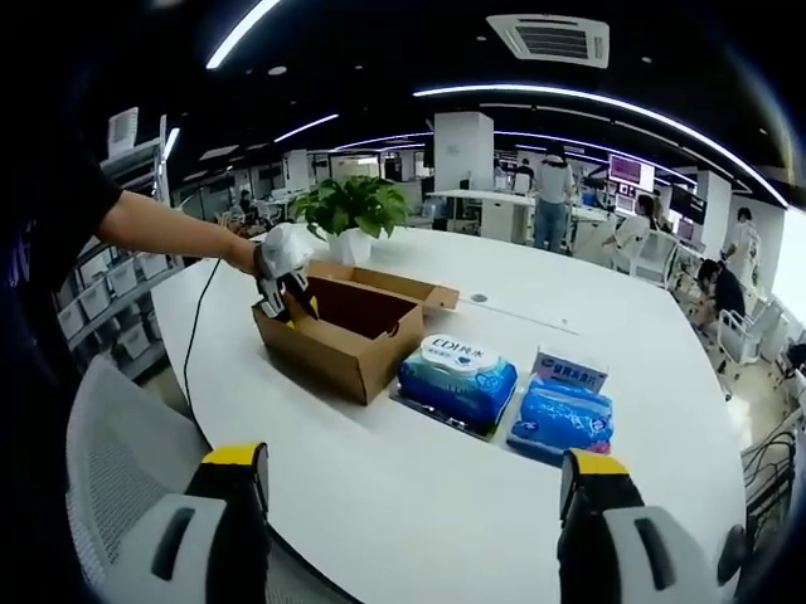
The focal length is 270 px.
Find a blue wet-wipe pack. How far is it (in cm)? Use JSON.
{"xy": [451, 376], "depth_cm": 32.2}
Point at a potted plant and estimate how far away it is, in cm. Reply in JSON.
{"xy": [365, 206], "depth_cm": 73.0}
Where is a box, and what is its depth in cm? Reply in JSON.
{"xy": [556, 365], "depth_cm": 34.4}
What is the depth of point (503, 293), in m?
0.644
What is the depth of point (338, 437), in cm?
31.2
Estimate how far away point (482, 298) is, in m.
0.622
